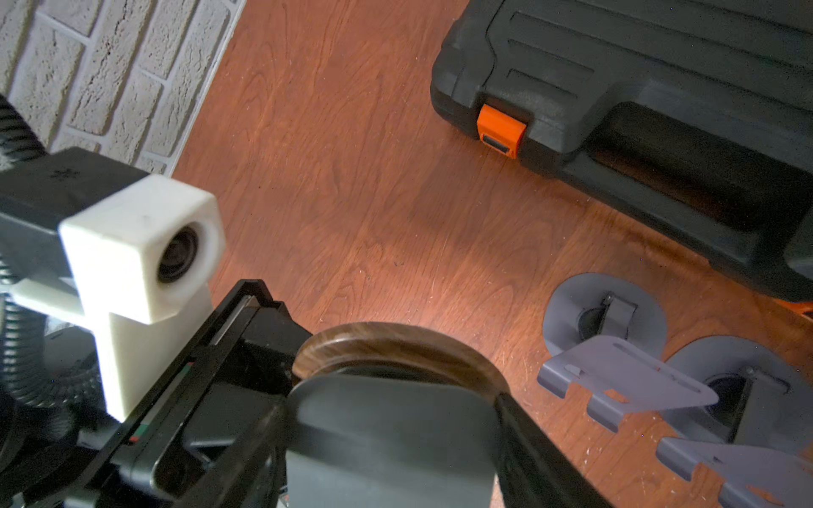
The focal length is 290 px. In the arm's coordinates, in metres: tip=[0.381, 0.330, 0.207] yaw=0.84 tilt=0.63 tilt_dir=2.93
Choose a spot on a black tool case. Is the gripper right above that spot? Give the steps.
Black tool case: pixel (659, 96)
Going straight down, the gripper lands at: (394, 412)
Error right in the picture ≈ 0.124 m
Error up in the picture ≈ 0.142 m
Picture right, in the arm's axes = (cos(yaw), sin(yaw)) = (cos(0.84), sin(0.84)) = (0.667, 0.745)
Picture up, in the arm's axes = (-sin(yaw), cos(yaw)) = (-0.745, 0.667)
Move = error right × picture right + error up × picture up = 0.124 × (0.667, 0.745) + 0.142 × (-0.745, 0.667) = (-0.023, 0.187) m
New position = tip + move = (0.381, 0.330) + (-0.023, 0.187) = (0.358, 0.517) m
Length of the move = √((-0.023)² + 0.187²) = 0.188 m
Lined up (within 0.02 m)? 0.188 ≥ 0.02, so no
